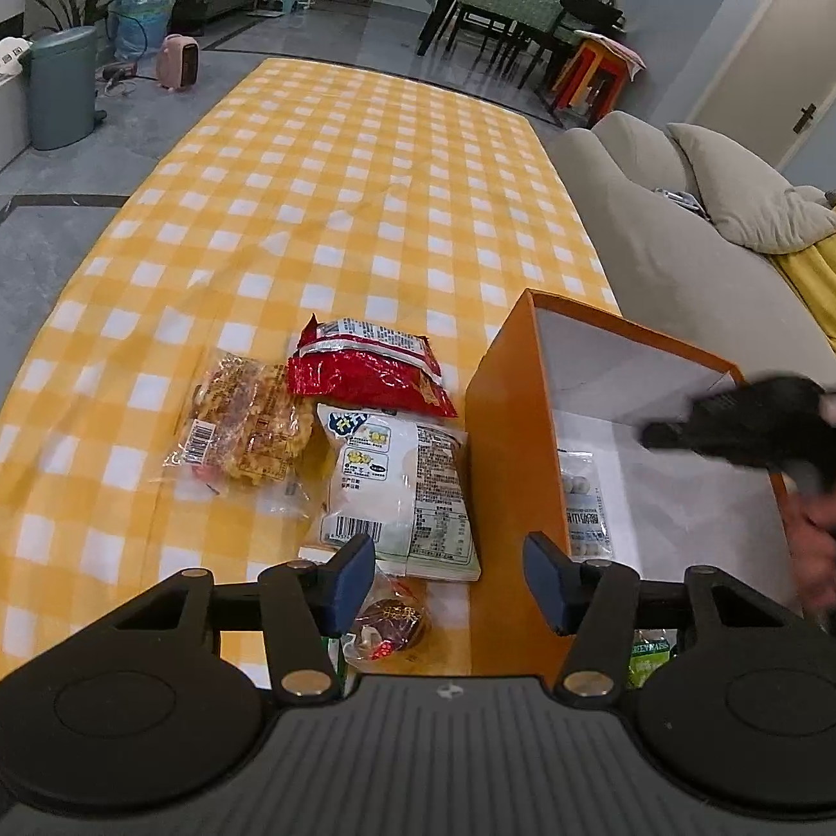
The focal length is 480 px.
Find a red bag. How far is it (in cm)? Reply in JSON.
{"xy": [369, 372], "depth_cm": 32.4}
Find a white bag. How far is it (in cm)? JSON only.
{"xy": [395, 488], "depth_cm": 27.3}
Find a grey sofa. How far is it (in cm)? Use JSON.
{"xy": [672, 257], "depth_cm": 76.3}
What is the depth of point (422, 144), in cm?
63.8
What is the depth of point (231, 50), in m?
1.768
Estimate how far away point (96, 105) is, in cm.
116.5
